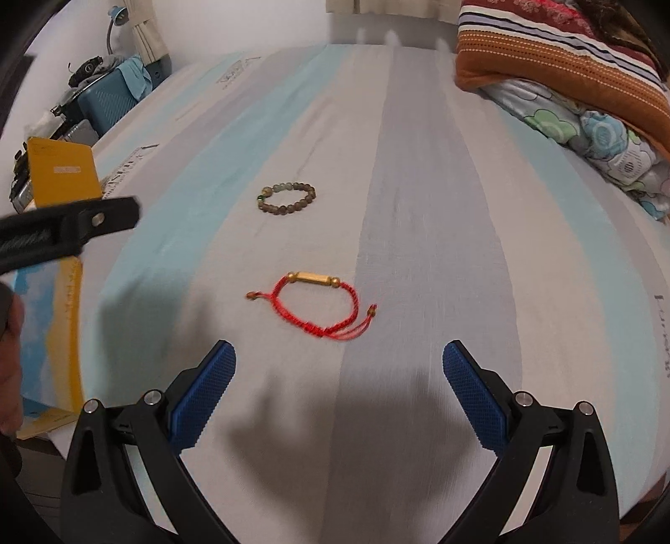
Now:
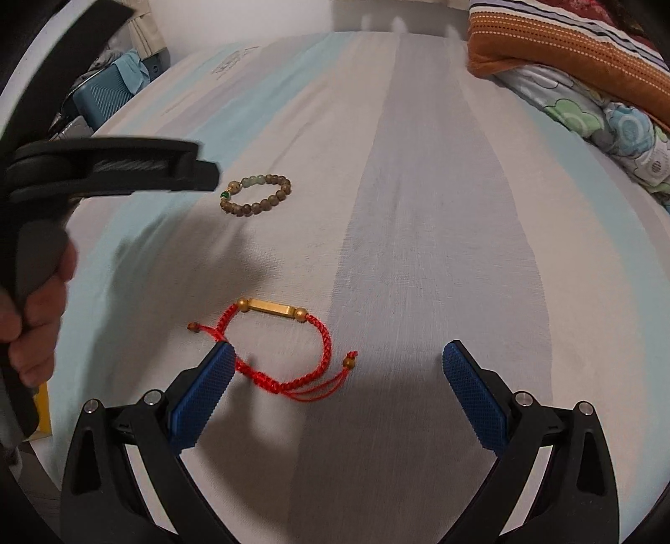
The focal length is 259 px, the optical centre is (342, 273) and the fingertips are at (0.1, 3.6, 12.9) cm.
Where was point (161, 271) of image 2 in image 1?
[211, 257]
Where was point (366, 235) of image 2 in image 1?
[376, 228]
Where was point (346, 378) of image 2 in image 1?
[370, 322]
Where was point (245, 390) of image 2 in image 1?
[297, 337]
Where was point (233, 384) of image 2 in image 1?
[286, 334]
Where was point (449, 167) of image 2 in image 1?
[437, 175]
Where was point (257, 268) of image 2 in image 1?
[298, 253]
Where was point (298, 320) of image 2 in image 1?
[333, 286]
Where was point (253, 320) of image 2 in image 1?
[300, 287]
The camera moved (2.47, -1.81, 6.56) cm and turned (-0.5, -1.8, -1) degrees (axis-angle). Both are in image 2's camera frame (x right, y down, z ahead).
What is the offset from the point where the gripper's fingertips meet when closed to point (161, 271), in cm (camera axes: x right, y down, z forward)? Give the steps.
In image 1: (211, 257)
Lens distortion: too large to triangulate
Depth by eye: about 17.1 cm
Right of the camera: about -14.6 cm
Down from the camera: about -0.2 cm
Offset = (right, down, depth) - fingertips = (-14.6, -0.2, 17.1) - (0.1, 3.6, 12.9) = (-14.7, -3.8, 4.2) cm
Would closing now pinch that exact spot? no
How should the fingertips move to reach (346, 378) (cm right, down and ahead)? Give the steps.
In image 1: (370, 322)
Lens distortion: too large to triangulate
Depth by eye: about 12.8 cm
Right of the camera: about 0.2 cm
Down from the camera: about 5.5 cm
Offset = (right, down, depth) - fingertips = (0.2, 5.5, 12.8) - (0.1, 3.6, 12.9) = (0.1, 1.9, -0.1) cm
Would closing now pinch that exact spot? maybe
